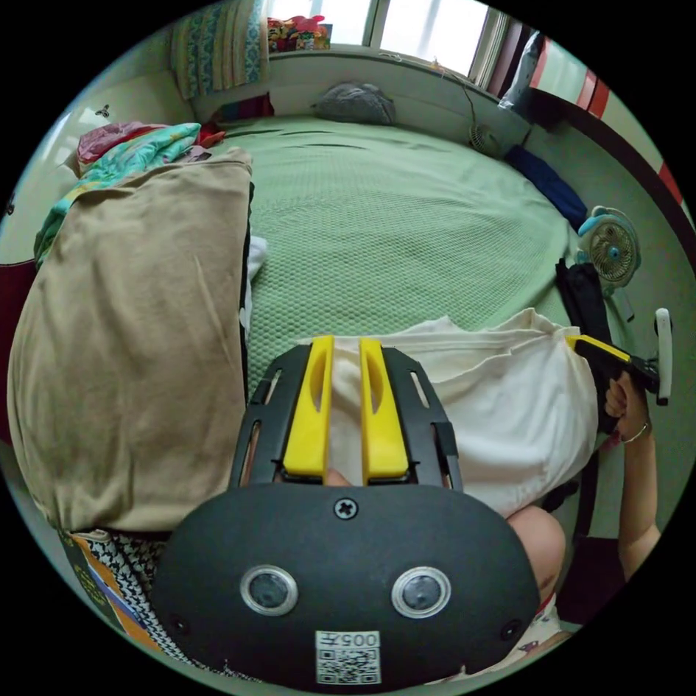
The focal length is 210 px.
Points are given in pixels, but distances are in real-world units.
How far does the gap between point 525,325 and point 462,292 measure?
0.127 m

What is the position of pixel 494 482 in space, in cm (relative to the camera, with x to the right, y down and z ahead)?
(18.5, 16.9, 18.6)

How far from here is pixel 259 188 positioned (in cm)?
32.0

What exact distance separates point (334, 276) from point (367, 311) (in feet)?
0.198

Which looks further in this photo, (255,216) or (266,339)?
(255,216)

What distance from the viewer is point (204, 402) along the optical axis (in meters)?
0.127

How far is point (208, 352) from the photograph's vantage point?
130mm

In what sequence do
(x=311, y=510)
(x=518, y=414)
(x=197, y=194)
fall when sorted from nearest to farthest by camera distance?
(x=311, y=510)
(x=197, y=194)
(x=518, y=414)

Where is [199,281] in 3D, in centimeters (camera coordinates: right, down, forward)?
(-11.1, -5.0, 12.8)

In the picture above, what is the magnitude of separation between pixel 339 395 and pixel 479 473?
0.199 metres

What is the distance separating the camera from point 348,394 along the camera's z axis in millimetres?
198

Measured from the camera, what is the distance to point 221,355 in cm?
13.8

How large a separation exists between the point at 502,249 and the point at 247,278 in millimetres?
472

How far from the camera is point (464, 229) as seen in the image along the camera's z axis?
33.0cm

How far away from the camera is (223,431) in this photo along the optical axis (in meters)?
0.136

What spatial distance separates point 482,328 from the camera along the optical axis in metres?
0.247

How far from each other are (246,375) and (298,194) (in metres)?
0.336

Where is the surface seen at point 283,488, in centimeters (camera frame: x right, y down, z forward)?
(-1.9, 4.0, 5.0)

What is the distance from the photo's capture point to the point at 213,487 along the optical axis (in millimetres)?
122

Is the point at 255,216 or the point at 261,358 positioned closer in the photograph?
the point at 261,358

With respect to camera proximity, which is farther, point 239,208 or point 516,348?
point 516,348

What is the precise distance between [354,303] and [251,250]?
0.138 meters

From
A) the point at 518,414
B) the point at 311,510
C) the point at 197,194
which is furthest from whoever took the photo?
the point at 518,414
